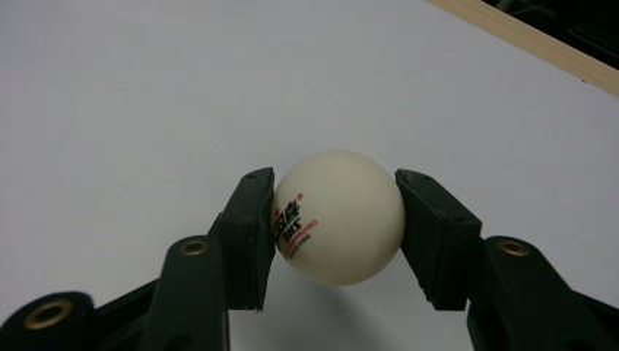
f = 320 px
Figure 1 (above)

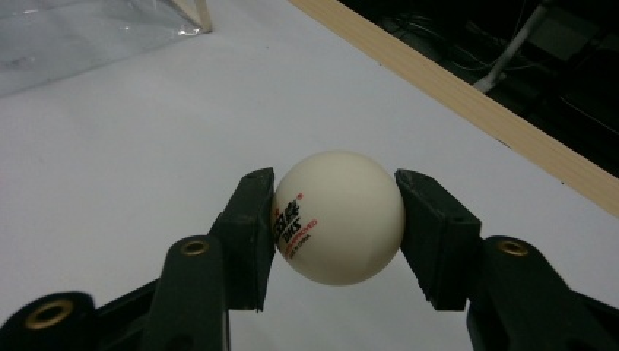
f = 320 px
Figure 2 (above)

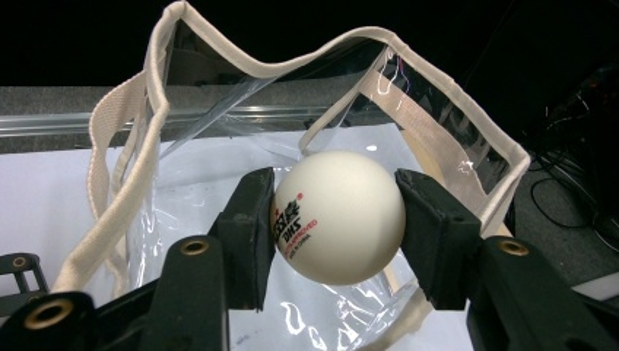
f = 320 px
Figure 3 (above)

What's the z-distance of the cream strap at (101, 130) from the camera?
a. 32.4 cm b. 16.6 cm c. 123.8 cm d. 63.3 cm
b
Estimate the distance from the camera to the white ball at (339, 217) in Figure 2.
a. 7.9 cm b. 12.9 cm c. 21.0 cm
a
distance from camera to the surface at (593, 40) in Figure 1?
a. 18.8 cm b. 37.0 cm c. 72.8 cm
c
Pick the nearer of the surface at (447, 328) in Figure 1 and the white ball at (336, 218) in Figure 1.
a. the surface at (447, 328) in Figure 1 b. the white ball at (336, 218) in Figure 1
b
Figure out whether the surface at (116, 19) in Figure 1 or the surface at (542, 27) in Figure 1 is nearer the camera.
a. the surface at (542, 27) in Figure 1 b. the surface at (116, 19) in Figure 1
b
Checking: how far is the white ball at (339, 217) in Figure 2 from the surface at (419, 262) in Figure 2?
2.5 cm
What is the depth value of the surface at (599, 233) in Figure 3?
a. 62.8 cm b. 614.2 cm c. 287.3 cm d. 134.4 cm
d
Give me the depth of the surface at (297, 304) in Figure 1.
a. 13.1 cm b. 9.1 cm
a
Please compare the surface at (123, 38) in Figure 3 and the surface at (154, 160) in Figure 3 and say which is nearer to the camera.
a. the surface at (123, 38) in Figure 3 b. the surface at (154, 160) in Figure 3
b
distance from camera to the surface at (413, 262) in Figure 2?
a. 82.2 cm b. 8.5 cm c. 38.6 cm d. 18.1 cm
b
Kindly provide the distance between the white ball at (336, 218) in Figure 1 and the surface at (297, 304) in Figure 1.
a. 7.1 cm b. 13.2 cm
a
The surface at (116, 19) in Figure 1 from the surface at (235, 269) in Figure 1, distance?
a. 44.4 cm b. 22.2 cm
b
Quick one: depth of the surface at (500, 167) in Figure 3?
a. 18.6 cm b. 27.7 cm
a
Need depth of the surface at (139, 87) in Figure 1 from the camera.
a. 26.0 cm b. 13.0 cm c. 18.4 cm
c
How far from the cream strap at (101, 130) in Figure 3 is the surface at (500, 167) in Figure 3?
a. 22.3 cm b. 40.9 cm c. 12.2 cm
a
